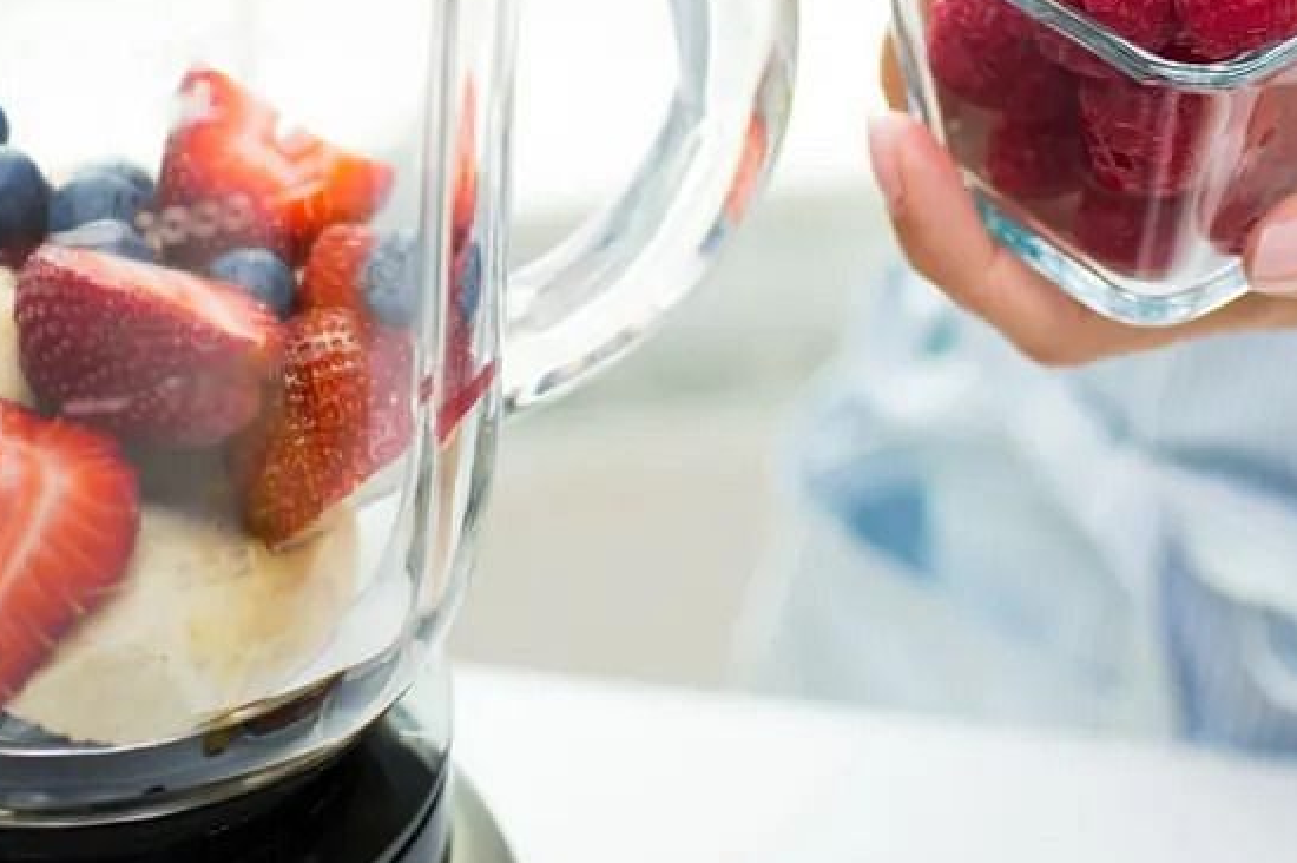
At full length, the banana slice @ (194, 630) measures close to 1.7 inches.
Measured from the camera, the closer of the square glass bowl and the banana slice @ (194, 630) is the banana slice.
